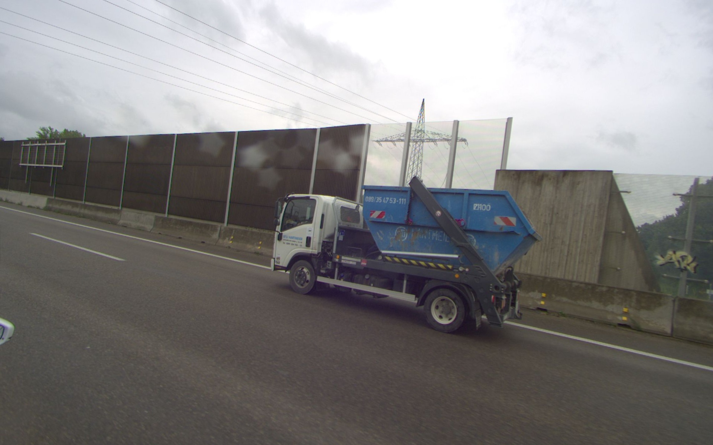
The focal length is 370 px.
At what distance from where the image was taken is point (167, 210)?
24436 mm

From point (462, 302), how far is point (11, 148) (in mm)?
53362

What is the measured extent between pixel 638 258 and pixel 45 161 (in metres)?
45.4

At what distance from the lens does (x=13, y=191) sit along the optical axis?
34465 mm

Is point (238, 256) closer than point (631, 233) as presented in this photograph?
No

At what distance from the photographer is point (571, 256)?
11.5 meters

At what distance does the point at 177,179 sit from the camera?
2390 centimetres

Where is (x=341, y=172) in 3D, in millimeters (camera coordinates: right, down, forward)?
(-779, -2674, 17011)

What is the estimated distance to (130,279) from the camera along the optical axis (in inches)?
283

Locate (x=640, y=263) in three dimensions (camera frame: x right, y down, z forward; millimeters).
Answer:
(8402, 877, 10889)

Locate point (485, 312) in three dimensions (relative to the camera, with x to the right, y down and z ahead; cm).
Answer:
(220, 133, 632)

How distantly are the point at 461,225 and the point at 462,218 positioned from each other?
141mm

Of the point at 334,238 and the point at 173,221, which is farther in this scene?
the point at 173,221

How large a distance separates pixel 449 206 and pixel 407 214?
83cm

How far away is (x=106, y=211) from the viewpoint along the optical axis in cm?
2518

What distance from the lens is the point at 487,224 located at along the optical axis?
626cm

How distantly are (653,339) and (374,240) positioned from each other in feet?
23.3

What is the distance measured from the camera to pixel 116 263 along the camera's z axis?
8.73 m

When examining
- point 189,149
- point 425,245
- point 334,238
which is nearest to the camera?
point 425,245

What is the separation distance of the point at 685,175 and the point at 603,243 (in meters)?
2.72

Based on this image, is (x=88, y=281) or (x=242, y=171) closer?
(x=88, y=281)

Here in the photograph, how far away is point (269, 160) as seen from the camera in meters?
19.7

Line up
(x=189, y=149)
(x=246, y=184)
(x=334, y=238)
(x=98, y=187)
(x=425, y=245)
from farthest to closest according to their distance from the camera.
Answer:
(x=98, y=187) > (x=189, y=149) > (x=246, y=184) > (x=334, y=238) > (x=425, y=245)
